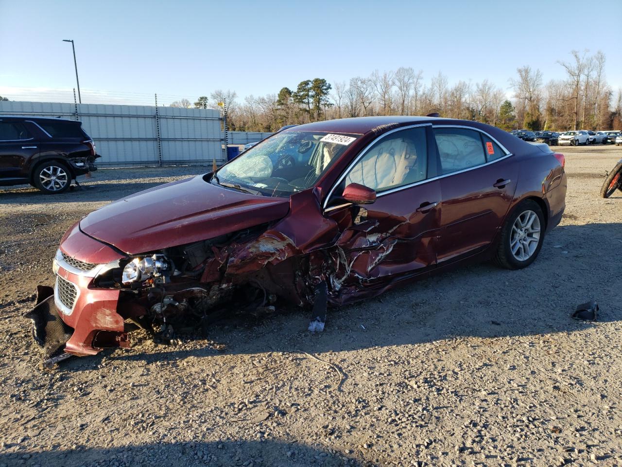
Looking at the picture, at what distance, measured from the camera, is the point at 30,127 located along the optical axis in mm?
10656

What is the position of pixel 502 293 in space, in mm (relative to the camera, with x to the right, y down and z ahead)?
(1851, 575, 4281)

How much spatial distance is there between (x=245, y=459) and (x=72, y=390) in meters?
1.32

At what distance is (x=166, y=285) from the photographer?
2975mm

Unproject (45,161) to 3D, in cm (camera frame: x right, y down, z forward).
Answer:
(-649, -175, 1084)

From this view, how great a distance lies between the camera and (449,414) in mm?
2525

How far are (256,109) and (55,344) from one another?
5915 cm

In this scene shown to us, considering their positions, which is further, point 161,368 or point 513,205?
point 513,205

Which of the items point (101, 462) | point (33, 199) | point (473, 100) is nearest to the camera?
point (101, 462)

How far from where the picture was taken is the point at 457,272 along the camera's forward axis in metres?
4.88

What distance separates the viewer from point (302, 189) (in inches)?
141

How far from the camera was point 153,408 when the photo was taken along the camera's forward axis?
2.59m

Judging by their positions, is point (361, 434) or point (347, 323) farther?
point (347, 323)

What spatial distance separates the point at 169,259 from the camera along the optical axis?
3021mm

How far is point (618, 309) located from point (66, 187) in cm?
1165

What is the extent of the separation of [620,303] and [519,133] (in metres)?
55.1

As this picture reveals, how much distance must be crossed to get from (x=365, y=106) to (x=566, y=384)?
5016 centimetres

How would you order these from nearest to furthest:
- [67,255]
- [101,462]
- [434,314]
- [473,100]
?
[101,462] → [67,255] → [434,314] → [473,100]

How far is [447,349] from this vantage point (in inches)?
129

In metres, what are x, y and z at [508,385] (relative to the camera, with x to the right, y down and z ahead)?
(1.25, 0.96, 2.81)

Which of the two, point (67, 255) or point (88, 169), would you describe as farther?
point (88, 169)

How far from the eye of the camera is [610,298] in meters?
4.11

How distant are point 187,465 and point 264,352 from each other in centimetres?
112
